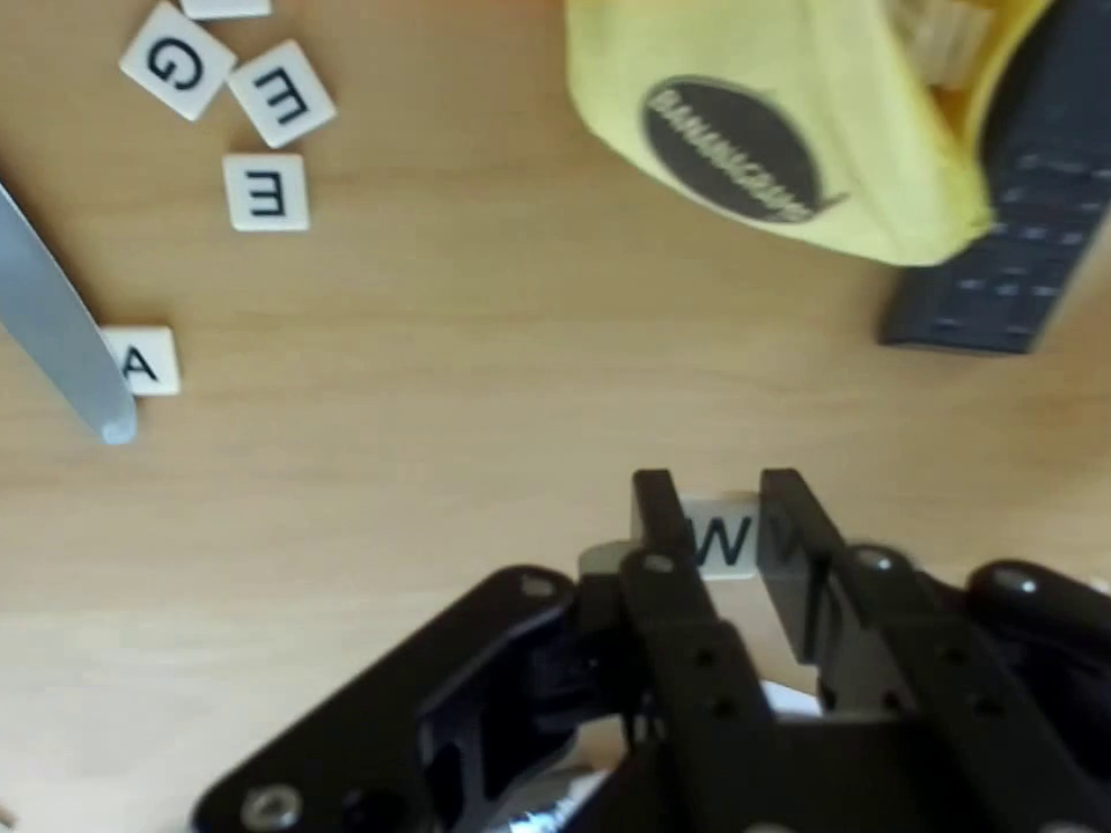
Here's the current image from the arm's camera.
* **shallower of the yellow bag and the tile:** the yellow bag
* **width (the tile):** 1.6 cm
